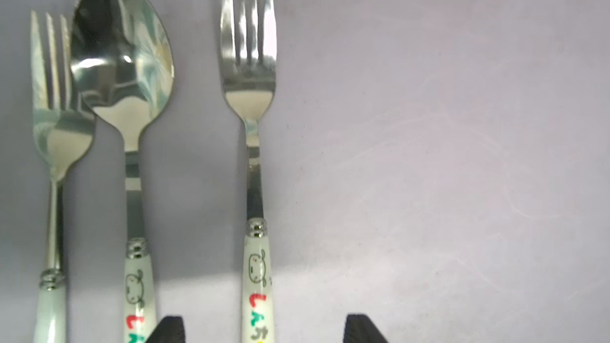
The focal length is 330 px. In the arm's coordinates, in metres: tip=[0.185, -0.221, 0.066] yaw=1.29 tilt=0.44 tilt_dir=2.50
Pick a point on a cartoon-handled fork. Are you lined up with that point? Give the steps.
Cartoon-handled fork: at (248, 61)
Where the gripper would land: (247, 264)
Offset right in the picture ≈ 0.002 m
Offset up in the picture ≈ 0.080 m
Picture right, in the arm's axes = (cos(yaw), sin(yaw)) = (cos(1.29), sin(1.29)) = (0.277, 0.961)
Picture up, in the arm's axes = (-sin(yaw), cos(yaw)) = (-0.961, 0.277)
Move = offset right * picture right + offset up * picture up = 0.002 * (0.277, 0.961) + 0.080 * (-0.961, 0.277) = (-0.076, 0.024) m
Goal = tip + move = (0.185, -0.221) + (-0.076, 0.024) = (0.109, -0.197) m
Length of the move = sqrt((-0.076)^2 + 0.024^2) = 0.080 m
Lined up (within 0.02 m)? 0.080 >= 0.02, so no
